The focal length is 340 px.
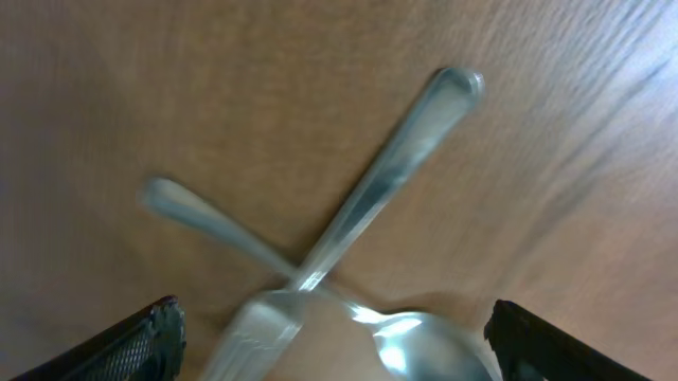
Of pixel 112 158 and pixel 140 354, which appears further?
pixel 112 158

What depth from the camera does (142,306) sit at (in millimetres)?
179

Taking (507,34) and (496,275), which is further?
(496,275)

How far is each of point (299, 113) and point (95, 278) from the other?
13.8 cm

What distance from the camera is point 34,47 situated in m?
0.143

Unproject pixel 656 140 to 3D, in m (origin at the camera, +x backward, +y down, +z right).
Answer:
(-0.136, -0.020, 0.128)

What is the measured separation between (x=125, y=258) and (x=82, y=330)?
5.7cm

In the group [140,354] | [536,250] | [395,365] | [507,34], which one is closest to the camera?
[140,354]

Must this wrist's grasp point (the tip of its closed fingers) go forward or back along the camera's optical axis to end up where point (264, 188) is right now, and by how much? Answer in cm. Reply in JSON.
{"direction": "forward", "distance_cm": 6.0}

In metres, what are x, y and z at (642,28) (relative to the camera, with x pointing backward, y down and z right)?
(-0.125, -0.059, 0.112)

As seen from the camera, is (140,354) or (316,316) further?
(316,316)

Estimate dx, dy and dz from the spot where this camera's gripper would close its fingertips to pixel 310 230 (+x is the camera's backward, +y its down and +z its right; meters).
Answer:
(-0.064, -0.016, -0.011)

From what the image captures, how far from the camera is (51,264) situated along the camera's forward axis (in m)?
0.176

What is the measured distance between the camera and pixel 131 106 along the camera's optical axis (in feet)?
0.485

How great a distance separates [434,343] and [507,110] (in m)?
0.115

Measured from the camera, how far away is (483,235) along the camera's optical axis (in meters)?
0.153

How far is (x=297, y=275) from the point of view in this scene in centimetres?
16.6

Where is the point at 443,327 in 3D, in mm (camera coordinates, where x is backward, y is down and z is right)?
(-167, 68, 52)

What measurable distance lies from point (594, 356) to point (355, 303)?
0.378ft

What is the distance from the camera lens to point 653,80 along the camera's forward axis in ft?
0.427

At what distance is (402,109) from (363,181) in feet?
0.112

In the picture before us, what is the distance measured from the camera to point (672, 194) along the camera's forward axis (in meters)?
0.142

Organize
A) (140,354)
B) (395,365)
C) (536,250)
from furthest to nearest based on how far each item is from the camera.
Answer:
(395,365)
(536,250)
(140,354)

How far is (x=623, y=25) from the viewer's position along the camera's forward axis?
125 millimetres

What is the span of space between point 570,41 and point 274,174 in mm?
127

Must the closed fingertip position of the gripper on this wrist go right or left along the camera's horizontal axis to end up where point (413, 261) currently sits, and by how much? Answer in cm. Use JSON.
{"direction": "right", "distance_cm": 3.6}

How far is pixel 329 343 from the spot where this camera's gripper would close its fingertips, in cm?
9.4
